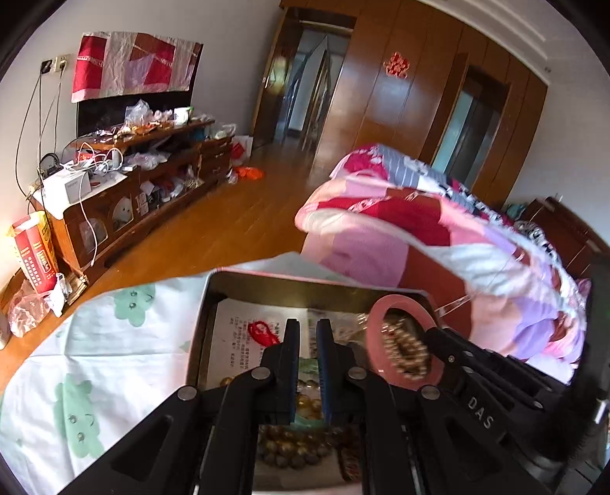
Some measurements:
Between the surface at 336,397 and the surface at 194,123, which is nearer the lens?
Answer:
Closer: the surface at 336,397
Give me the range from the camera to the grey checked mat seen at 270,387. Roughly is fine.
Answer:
I'd need a view that shows the grey checked mat, and this one doesn't.
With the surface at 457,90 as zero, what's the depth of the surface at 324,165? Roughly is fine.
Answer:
Estimated 112cm.
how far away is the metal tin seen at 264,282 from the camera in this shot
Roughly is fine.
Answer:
About 18cm.
